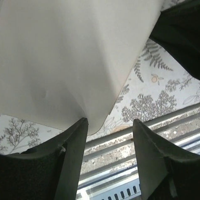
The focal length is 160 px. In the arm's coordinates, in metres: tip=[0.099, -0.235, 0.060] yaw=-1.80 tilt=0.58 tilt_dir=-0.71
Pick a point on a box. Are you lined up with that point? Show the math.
Box: pixel (61, 63)
Where the gripper would land: (106, 119)
Gap right in the picture ≈ -0.035 m
Gap up in the picture ≈ 0.054 m
Picture right, in the arm's axes = (cos(yaw), sin(yaw)) = (cos(-1.80), sin(-1.80)) = (-0.227, -0.974)
Picture up, in the arm's axes = (-sin(yaw), cos(yaw)) = (0.974, -0.227)
Move = gap right × picture right + gap up × picture up = -0.035 × (-0.227, -0.974) + 0.054 × (0.974, -0.227) = (0.061, 0.022) m
Goal = tip + move = (0.099, -0.235) + (0.061, 0.022) = (0.160, -0.213) m
Length of the move = √(0.061² + 0.022²) = 0.065 m
Lined up (within 0.02 m)? 0.065 ≥ 0.02, so no
